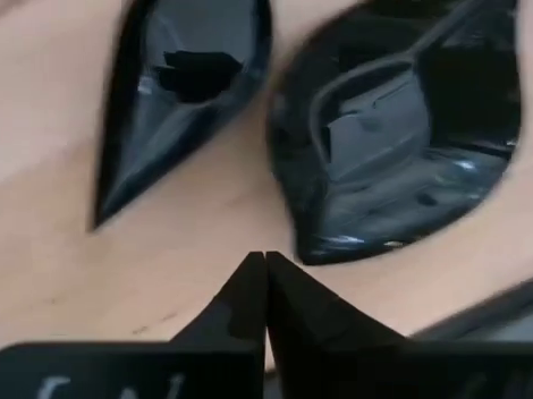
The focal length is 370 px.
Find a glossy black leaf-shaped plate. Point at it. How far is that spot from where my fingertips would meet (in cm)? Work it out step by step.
Where the fingertips would meet: pixel (267, 271), depth ~ 11.0 cm
Glossy black leaf-shaped plate: pixel (395, 118), depth ~ 12.0 cm
Ahead = object depth - fingertip depth = 12.0 - 11.0 = 1.0 cm
Right of the fingertips ~ 4.3 cm
Down from the fingertips ~ -4.8 cm
Distance = sqrt(ahead**2 + right**2 + down**2) = sqrt(1.0**2 + 4.3**2 + (-4.8)**2) = 6.5 cm
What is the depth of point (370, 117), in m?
0.119
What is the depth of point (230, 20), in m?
0.119
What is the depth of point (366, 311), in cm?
17.1
